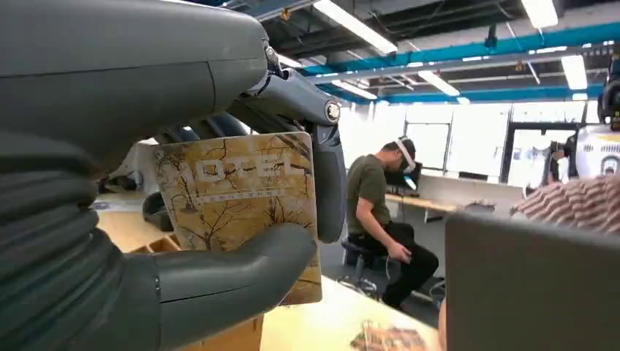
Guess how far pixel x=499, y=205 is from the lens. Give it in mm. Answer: 2493 millimetres
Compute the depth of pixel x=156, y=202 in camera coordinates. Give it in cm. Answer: 98.2 centimetres
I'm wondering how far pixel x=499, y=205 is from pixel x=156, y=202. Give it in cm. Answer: 249.3 centimetres
